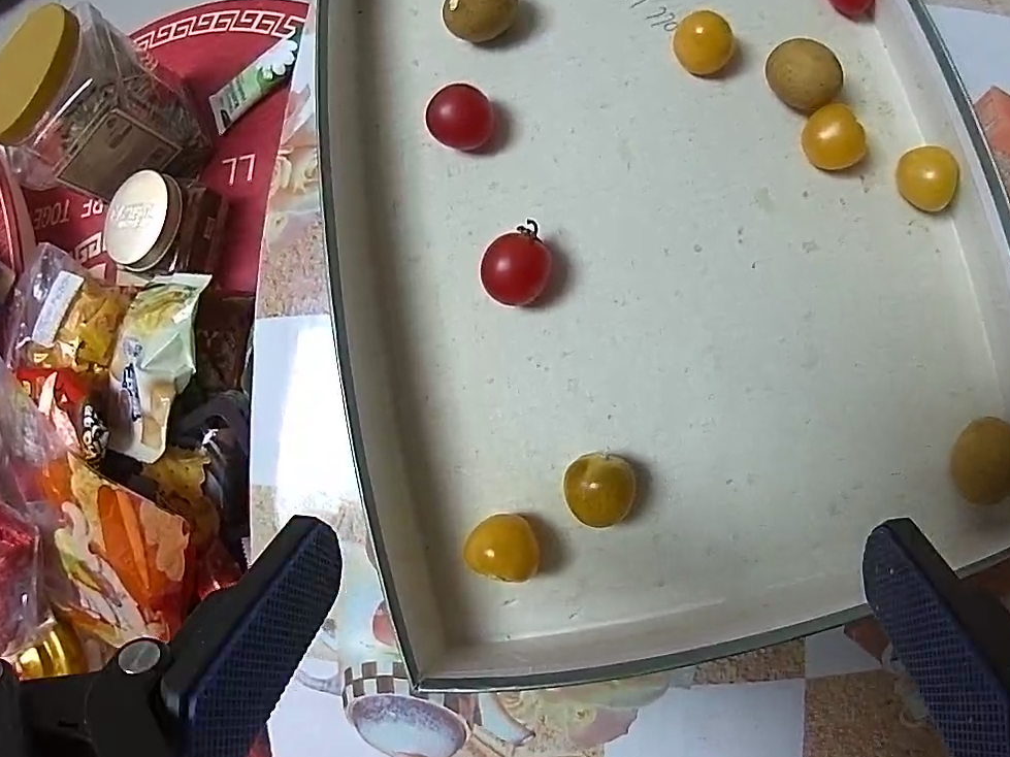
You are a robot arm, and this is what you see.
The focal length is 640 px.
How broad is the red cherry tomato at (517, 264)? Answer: about 23 mm
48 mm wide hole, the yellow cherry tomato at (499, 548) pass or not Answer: yes
